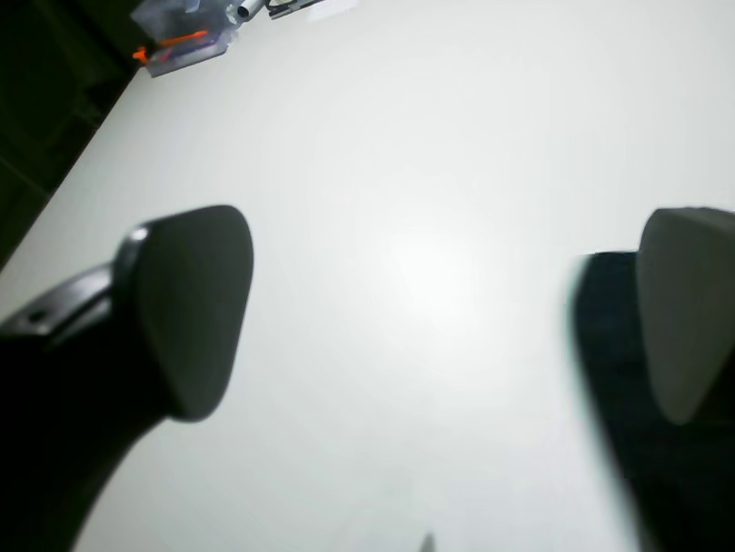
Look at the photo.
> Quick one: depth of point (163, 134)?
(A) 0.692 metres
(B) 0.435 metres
A
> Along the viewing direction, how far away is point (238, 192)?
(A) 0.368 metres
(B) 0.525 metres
B
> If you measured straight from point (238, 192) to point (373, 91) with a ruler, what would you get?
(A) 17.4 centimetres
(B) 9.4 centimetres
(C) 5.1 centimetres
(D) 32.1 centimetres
A
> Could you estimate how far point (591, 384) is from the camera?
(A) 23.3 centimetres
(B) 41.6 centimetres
A
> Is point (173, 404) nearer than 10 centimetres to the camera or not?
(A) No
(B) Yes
B
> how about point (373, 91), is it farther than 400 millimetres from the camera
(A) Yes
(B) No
A
